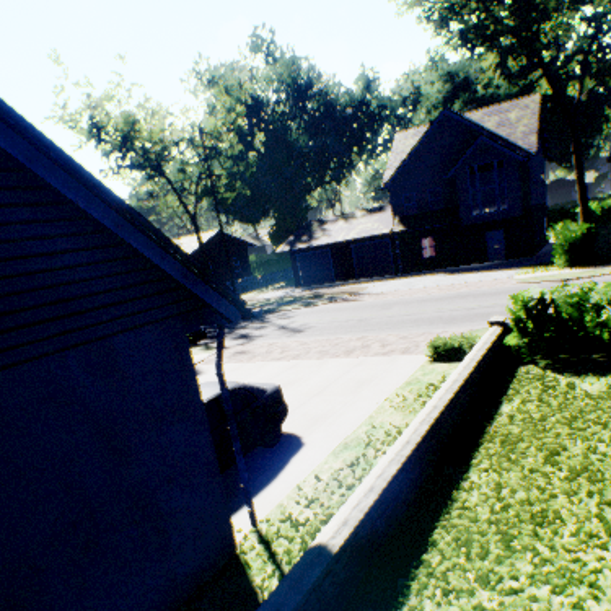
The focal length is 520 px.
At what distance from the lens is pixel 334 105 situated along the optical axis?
246 feet

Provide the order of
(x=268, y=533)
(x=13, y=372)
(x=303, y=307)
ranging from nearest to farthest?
(x=13, y=372) → (x=268, y=533) → (x=303, y=307)

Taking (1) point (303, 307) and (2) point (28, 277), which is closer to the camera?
(2) point (28, 277)

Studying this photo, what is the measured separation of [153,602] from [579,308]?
11444mm

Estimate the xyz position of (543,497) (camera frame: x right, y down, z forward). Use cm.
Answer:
(336, 274, 711)

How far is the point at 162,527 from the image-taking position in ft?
19.9

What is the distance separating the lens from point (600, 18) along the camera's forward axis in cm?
2263

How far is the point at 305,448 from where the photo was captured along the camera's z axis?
10474 mm

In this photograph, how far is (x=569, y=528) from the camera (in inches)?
249

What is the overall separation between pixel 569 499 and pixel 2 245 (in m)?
7.57

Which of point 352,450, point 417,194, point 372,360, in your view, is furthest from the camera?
point 417,194

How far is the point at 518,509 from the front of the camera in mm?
7004

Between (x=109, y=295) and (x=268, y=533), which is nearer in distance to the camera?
(x=109, y=295)

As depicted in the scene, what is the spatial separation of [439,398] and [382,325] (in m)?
12.9

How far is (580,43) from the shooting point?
72.7 metres

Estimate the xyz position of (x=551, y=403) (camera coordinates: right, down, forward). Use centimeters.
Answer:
(503, 206, 1054)

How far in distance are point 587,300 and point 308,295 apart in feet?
91.9

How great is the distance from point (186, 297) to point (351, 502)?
11.2 feet

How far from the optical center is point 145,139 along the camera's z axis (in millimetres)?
42104

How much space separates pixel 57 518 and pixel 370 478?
393 centimetres

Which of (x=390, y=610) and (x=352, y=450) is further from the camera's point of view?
(x=352, y=450)

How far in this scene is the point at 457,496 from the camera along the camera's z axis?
756 cm

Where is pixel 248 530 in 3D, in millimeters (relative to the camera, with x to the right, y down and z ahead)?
(-883, 3499, 7666)
